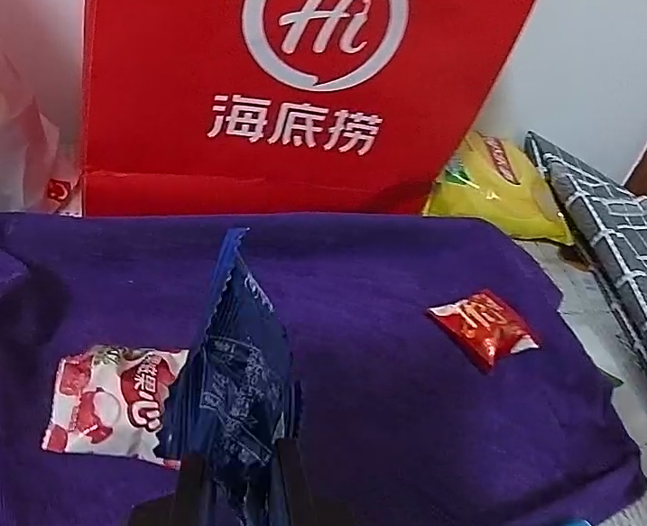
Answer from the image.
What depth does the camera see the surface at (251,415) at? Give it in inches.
Its depth is about 4.8 in.
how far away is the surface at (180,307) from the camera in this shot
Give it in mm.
286 mm, roughly.
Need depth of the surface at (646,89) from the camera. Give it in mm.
Maybe 567 mm.
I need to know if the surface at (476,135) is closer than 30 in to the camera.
Yes
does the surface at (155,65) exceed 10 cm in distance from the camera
Yes
